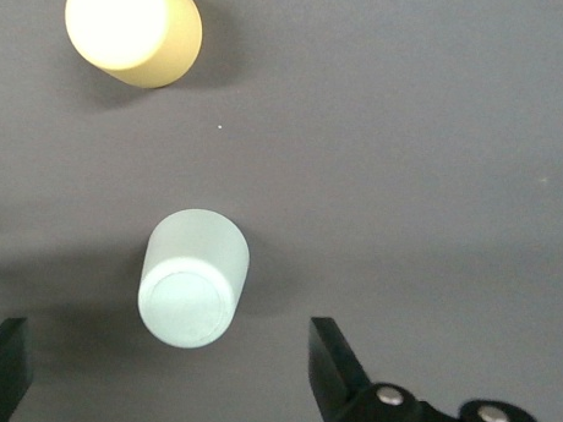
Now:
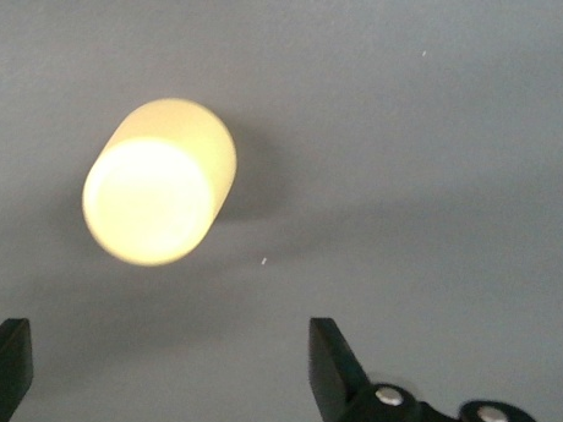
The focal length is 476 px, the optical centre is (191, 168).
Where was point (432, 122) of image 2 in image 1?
[370, 15]
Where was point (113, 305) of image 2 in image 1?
[85, 159]
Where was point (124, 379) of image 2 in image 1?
[88, 231]
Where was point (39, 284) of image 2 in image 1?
[25, 134]
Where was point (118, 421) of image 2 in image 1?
[79, 271]
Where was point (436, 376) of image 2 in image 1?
[364, 251]
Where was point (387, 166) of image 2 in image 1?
[330, 51]
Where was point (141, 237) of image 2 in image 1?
[105, 40]
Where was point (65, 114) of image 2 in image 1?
out of view
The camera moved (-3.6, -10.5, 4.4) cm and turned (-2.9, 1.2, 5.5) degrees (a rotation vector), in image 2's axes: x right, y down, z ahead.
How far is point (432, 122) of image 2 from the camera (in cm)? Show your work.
Match in image 1: (370, 15)
Lens distortion: small
Corrected for the turn = (370, 15) rotated by (2.9, -1.2, -5.5) degrees = (345, -27)
Disparity in y = -27 - 122 = -149 px
Pixels from centre = -27 - 168 = -195 px
Depth = (focal length * move down - pixels from centre * move ahead) / disparity = (476 * (-10.5) - (-195) * 4.4) / (-149) = (-4998 - (-858)) / (-149) = -4140 / (-149) = 27.8 cm
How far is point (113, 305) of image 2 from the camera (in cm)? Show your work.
Match in image 1: (85, 159)
Lens distortion: small
Corrected for the turn = (85, 159) rotated by (2.9, -1.2, -5.5) degrees = (73, 146)
Disparity in y = 146 - 305 = -159 px
Pixels from centre = 146 - 168 = -22 px
Depth = (focal length * move down - pixels from centre * move ahead) / disparity = (476 * (-10.5) - (-22) * 4.4) / (-159) = (-4998 - (-96.8)) / (-159) = -4901.2 / (-159) = 30.8 cm
